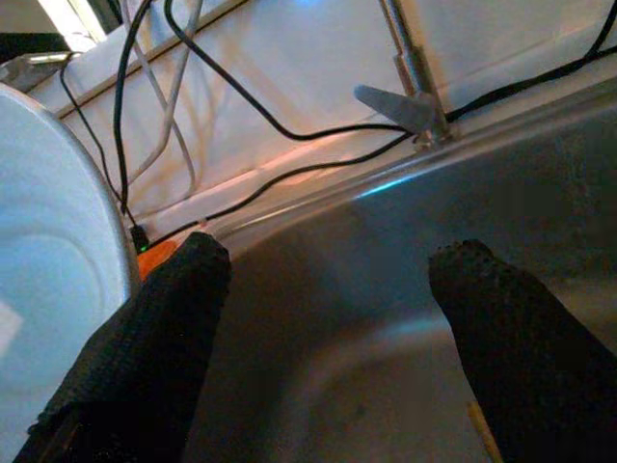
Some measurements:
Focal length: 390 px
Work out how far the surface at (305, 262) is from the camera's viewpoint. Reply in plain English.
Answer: In this image, the depth of the surface at (305, 262) is roughly 385 mm.
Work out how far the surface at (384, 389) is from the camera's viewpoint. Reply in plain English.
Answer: In this image, the depth of the surface at (384, 389) is roughly 363 mm.
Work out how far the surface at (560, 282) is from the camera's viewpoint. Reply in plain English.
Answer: In this image, the depth of the surface at (560, 282) is roughly 344 mm.
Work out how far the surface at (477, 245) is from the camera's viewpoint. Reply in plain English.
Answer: In this image, the depth of the surface at (477, 245) is roughly 92 mm.
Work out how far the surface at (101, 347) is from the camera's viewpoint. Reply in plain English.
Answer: In this image, the depth of the surface at (101, 347) is roughly 61 mm.
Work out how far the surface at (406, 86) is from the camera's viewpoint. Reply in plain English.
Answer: In this image, the depth of the surface at (406, 86) is roughly 354 mm.
